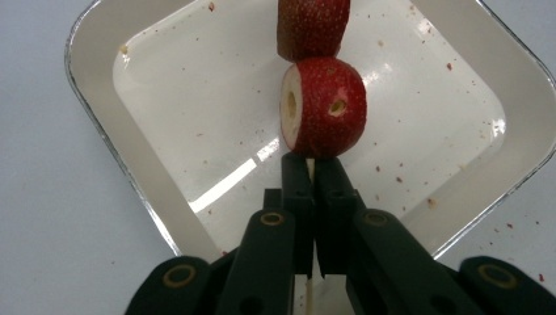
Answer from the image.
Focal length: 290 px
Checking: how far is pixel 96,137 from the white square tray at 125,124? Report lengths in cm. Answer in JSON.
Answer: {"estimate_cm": 1.7}
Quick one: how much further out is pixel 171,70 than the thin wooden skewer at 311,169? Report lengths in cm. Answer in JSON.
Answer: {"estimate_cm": 2.8}
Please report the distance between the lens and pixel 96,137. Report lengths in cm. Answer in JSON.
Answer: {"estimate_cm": 11.8}
